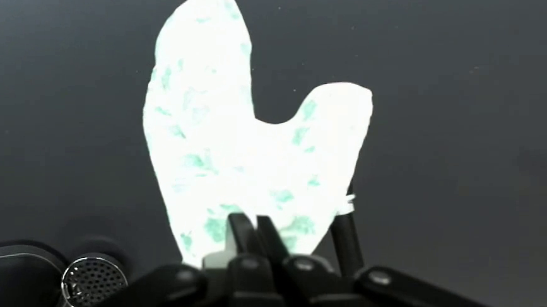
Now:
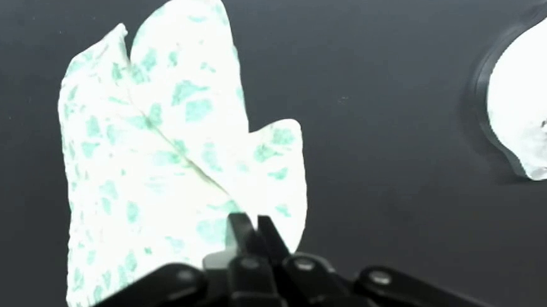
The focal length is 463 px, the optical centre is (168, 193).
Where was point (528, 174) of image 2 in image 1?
out of view
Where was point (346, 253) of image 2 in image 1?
[485, 207]
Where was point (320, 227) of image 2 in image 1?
[458, 187]
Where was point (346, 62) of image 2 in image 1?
[476, 34]
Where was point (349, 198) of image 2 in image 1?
[485, 158]
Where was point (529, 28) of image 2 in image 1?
out of view
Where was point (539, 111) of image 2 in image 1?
out of view
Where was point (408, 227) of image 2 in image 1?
[545, 176]
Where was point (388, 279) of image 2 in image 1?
on the gripper
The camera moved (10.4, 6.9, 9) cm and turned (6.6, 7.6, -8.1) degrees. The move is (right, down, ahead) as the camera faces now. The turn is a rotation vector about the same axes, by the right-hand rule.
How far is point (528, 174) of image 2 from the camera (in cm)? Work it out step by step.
Same point in image 1: out of view, so can't triangulate
Depth by eye ≈ 53.1 cm
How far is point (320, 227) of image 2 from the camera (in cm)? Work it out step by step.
Same point in image 1: (458, 187)
Lens distortion: small
With the camera's turn undone = (458, 187) rotated by (-6.6, -7.6, 8.1) degrees = (376, 273)
Parallax in x = 376 - 320 = 56 px
Pixels from centre = 376 - 168 = 208 px
Depth = (focal length · move right - pixels from centre · move ahead) / parallax = (463 · 10.4 - 208 · 9) / 56 = (4815.2 - 1872) / 56 = 2943.2 / 56 = 52.6 cm
